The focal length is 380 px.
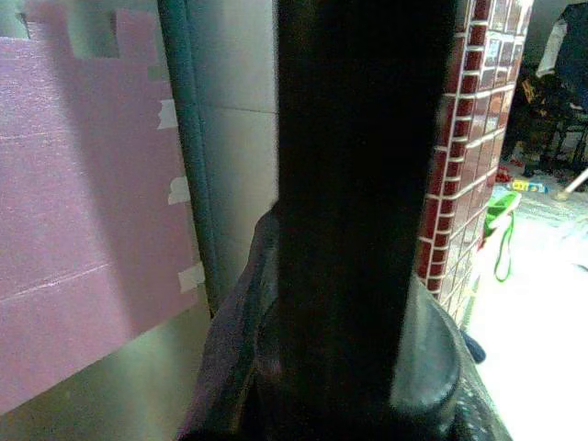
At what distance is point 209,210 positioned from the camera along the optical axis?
0.667m

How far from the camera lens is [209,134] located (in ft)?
1.943

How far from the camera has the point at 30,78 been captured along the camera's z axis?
37.1cm

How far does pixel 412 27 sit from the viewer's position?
0.131 ft

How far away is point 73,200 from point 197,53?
0.884 feet

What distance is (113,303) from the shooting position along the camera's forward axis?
1.611ft

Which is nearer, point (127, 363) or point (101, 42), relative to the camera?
point (101, 42)

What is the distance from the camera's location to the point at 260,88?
1.610ft

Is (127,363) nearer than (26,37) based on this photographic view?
No

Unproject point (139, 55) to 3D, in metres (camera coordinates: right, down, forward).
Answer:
(-0.186, -0.195, 0.442)

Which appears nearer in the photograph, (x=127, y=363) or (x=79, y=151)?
(x=79, y=151)

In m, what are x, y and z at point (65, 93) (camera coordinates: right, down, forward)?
(-0.245, -0.134, 0.396)

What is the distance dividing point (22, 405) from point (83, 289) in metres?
0.144

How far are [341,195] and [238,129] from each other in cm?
52.3

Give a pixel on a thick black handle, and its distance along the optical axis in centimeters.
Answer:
(353, 202), 4.7 centimeters

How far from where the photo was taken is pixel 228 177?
60.0cm

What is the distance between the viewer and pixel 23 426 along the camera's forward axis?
443 mm

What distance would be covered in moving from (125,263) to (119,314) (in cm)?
7.3
